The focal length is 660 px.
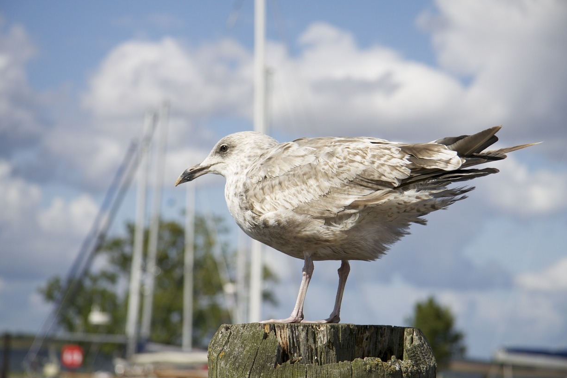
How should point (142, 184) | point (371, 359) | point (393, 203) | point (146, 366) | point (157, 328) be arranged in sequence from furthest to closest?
point (157, 328) > point (142, 184) > point (146, 366) > point (393, 203) > point (371, 359)

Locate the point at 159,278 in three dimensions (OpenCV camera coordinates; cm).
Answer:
(-1062, 762, 5641)

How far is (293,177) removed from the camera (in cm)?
459

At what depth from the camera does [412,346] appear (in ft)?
12.6

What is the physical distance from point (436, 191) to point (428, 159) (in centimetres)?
24

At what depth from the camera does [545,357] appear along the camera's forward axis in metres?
26.3

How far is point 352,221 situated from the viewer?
4.44 metres

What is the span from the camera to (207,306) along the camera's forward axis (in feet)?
180

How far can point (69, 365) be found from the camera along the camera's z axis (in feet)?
126

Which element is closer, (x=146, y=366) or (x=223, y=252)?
(x=146, y=366)

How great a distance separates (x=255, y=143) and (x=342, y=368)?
216cm

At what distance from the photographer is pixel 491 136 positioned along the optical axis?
4304 millimetres

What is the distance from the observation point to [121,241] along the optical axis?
58.5 metres

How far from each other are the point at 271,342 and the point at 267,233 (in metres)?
1.05

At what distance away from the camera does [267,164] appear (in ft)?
15.6

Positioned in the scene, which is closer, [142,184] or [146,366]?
[146,366]

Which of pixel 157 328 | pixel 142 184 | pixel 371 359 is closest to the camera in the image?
pixel 371 359

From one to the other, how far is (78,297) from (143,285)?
27.8m

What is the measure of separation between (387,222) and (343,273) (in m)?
0.57

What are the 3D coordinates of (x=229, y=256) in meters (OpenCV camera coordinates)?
(-4.69, 5.88, 57.21)

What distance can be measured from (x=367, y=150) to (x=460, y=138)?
0.63 metres

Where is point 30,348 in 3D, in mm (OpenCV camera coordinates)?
(-10995, 6939, 28740)

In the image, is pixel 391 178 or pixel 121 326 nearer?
pixel 391 178
